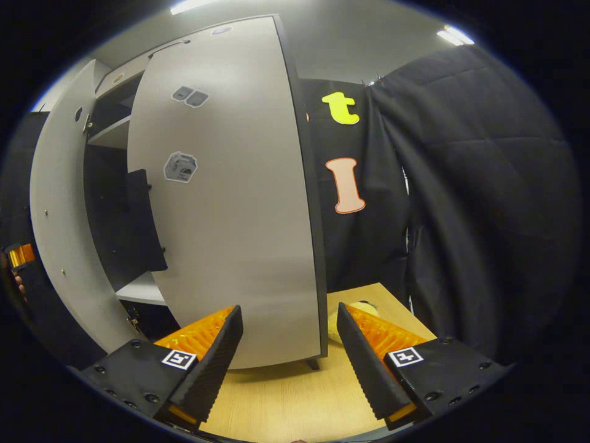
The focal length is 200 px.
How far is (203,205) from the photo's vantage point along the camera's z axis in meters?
0.237

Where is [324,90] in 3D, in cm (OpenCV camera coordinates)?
(18.1, -88.3, 90.7)

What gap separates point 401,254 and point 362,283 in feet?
0.932

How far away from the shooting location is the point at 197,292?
0.256m

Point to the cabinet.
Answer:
[106,203]

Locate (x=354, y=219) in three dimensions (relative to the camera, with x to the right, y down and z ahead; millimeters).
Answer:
(302, -13, 961)

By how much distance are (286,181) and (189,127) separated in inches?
6.47

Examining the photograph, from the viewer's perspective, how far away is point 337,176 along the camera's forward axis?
0.935 m

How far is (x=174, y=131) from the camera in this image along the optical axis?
0.682 ft

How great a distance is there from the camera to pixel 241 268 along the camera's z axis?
0.863 feet

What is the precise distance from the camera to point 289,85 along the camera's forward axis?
0.755ft

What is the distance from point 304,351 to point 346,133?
1.072 m

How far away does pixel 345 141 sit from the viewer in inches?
36.76

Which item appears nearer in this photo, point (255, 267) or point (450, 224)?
point (255, 267)

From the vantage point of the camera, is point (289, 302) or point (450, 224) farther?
point (450, 224)

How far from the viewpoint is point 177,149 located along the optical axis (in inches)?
8.44

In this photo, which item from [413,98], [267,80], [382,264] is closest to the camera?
[267,80]

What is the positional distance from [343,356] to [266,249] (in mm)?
456
